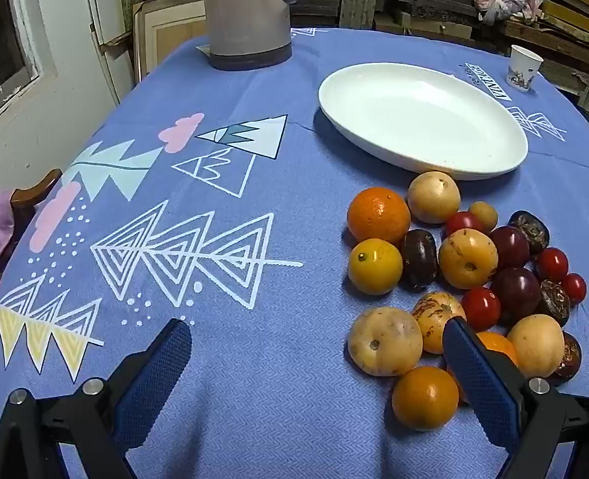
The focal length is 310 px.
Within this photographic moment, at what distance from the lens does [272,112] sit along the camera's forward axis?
0.372 metres

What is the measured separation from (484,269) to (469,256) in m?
0.016

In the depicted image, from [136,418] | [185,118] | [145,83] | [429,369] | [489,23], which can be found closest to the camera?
[136,418]

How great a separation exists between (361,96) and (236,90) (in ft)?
0.615

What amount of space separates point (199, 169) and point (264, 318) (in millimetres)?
179

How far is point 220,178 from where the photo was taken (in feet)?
0.970

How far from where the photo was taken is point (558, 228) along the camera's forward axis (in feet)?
0.776

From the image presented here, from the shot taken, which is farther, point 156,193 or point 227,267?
point 156,193

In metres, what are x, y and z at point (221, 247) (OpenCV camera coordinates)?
(-0.058, 0.006, 0.243)

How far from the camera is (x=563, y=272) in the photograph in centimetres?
18.3

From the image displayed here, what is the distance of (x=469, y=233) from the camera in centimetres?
18.9

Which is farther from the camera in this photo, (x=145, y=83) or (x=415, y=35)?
(x=415, y=35)

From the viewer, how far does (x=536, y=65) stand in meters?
0.393

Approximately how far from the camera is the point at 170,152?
1.083ft

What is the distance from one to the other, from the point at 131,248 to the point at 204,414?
15.3 cm

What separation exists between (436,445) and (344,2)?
1.564 meters

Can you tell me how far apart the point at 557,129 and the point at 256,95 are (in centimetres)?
50.0

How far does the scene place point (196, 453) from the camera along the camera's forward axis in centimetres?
14.7

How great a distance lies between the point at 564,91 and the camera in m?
1.051

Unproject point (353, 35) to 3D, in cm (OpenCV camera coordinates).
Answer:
(12.6, -46.0, 58.6)

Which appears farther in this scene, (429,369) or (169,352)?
(429,369)

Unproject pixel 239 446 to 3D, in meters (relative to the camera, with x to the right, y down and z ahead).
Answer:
(-0.034, 0.120, 0.151)

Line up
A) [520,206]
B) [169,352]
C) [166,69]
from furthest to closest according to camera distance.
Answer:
[166,69]
[520,206]
[169,352]
